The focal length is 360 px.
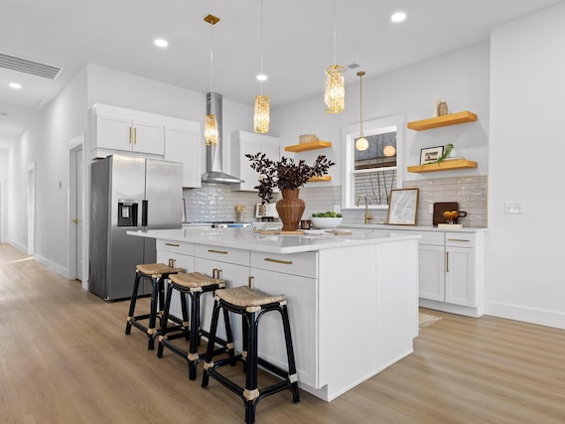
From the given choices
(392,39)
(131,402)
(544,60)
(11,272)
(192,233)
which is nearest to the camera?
(131,402)

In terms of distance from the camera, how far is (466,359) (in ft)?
8.58

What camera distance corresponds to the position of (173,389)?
7.22 ft

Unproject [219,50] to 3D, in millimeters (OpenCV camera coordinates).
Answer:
(-785, -2036, 4592)

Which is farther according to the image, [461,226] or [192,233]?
[461,226]

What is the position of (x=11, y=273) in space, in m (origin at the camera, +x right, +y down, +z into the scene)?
(-4.58, 1.04, 6.21)

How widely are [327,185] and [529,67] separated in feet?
10.5

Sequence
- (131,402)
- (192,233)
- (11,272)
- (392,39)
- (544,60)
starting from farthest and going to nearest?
(11,272) > (392,39) > (544,60) > (192,233) > (131,402)

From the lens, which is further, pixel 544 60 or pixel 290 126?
pixel 290 126

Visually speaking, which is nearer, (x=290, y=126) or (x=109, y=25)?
(x=109, y=25)

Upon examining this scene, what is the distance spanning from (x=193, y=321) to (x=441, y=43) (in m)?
4.13

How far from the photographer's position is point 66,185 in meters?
5.90

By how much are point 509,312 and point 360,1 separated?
134 inches

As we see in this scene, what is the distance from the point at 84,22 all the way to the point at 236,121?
3.09 m

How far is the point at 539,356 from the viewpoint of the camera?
2.67m

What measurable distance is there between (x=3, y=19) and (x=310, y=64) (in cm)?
351

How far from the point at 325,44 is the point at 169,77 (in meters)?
2.46

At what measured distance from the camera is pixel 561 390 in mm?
2159

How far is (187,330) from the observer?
2.94 meters

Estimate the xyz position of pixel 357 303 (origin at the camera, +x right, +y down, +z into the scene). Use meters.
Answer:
(0.46, 0.56, 2.23)

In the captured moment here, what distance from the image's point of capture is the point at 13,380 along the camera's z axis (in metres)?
2.33

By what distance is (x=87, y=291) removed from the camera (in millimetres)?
4912

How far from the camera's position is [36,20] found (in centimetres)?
391
